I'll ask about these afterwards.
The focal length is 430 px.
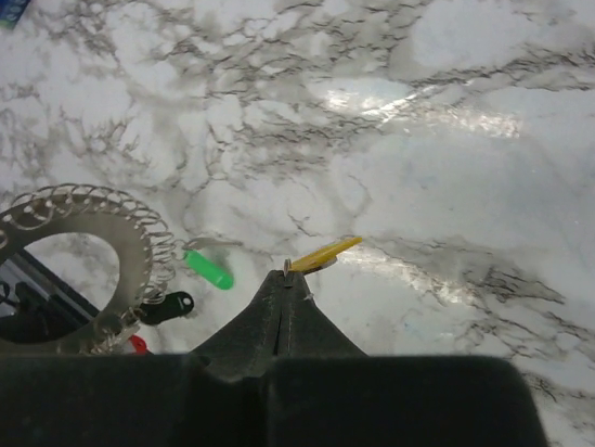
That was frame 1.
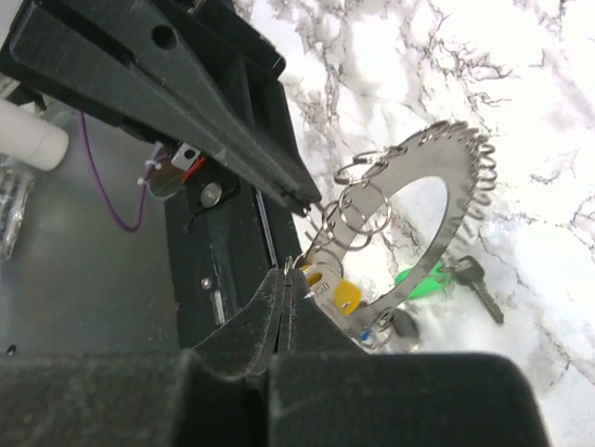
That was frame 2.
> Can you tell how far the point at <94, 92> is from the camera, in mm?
160 millimeters
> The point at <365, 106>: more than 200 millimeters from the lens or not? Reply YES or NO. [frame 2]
YES
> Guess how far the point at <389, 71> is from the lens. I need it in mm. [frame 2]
416 millimeters
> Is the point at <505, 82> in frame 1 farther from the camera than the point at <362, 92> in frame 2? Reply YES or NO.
NO
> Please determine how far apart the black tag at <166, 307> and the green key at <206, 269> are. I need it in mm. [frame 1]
48 millimeters
